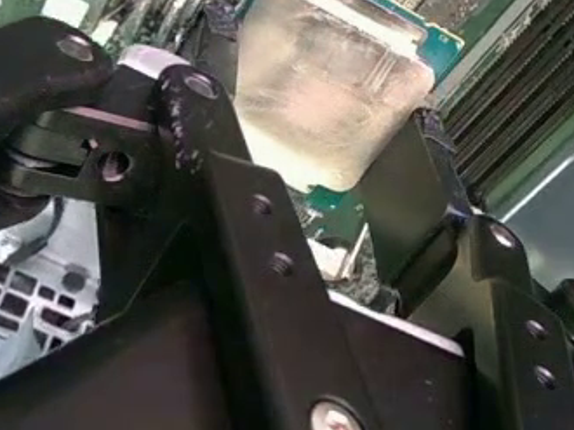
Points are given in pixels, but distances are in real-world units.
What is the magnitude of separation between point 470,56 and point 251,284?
19.2cm

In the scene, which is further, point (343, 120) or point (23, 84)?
point (343, 120)

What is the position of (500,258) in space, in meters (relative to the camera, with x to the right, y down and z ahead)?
(0.035, 0.007, 0.115)

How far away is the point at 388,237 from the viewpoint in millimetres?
141

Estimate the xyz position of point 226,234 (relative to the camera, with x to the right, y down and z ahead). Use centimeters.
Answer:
(-0.7, 0.2, 7.9)

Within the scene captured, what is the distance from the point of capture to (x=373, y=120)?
0.489 ft

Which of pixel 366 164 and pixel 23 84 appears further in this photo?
pixel 366 164

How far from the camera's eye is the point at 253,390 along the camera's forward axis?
0.216 ft

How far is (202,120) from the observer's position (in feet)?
0.337

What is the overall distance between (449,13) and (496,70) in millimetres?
29

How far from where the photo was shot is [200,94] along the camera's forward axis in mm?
110

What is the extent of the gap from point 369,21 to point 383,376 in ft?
0.260

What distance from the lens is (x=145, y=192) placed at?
0.107 metres

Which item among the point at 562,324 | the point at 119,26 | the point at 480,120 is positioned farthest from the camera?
the point at 480,120

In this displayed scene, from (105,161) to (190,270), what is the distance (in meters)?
0.027

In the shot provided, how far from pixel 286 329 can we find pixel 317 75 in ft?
0.267

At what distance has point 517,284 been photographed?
11.1cm

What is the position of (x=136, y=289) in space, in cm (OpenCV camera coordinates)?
(-2.1, 1.0, 9.8)

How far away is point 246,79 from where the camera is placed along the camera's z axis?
0.464 ft

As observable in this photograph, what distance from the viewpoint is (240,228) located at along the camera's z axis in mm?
81

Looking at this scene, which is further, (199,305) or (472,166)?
(472,166)

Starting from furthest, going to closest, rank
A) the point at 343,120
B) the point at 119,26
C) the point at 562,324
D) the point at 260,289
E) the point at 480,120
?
1. the point at 480,120
2. the point at 119,26
3. the point at 343,120
4. the point at 562,324
5. the point at 260,289
